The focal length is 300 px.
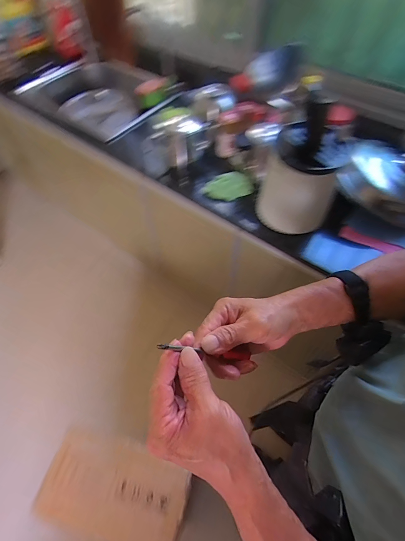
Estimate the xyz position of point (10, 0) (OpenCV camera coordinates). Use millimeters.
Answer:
(-787, -1107, 1218)

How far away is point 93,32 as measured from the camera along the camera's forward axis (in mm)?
1360

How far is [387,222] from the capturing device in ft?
2.506

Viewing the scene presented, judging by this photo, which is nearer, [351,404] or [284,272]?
[351,404]

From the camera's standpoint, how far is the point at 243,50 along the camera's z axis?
3.333ft

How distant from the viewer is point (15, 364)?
1.781 metres

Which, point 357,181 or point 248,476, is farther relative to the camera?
point 357,181

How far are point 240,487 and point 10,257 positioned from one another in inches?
72.93

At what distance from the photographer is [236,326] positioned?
31.1 cm

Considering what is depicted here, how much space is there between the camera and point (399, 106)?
0.863 meters

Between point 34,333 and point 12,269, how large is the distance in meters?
0.417

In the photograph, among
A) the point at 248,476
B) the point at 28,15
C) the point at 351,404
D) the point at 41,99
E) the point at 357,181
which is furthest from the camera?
the point at 28,15

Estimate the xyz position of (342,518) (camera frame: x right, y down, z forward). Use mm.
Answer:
(127, 225, 271)

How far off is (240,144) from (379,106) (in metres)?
0.424

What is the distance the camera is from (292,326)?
342 millimetres

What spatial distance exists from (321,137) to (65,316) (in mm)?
1653

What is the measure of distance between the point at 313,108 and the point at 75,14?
46.60 inches

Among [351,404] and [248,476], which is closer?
[248,476]

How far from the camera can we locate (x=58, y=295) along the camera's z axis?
1853mm

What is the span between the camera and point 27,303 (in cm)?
180.5

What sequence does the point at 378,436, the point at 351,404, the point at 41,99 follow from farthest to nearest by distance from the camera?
the point at 41,99
the point at 351,404
the point at 378,436

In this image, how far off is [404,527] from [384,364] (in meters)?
0.177

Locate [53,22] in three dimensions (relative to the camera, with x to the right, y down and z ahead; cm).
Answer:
(-63.2, -105.1, 125.8)
